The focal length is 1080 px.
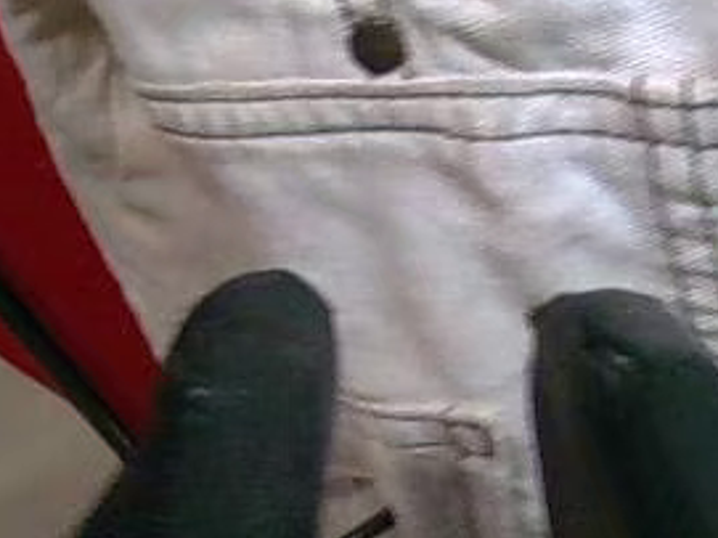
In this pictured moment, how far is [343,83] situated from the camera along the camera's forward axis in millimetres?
146

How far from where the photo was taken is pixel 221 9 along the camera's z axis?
0.476 feet

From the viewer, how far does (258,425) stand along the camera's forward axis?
0.07 m

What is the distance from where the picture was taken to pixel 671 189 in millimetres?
139

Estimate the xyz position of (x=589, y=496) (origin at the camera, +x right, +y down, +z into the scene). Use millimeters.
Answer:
(17, 16, 79)

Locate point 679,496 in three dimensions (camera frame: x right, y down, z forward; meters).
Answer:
(0.020, 0.014, 0.068)

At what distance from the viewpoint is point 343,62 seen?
145 millimetres

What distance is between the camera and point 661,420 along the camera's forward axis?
0.241 feet

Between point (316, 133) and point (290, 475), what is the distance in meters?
0.08

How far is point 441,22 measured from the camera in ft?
0.46

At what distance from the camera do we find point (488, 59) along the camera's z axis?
0.14 m

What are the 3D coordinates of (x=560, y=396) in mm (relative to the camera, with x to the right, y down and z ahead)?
(16, 10, 87)

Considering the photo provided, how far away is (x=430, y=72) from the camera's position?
0.14 meters

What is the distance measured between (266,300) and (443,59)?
65 millimetres
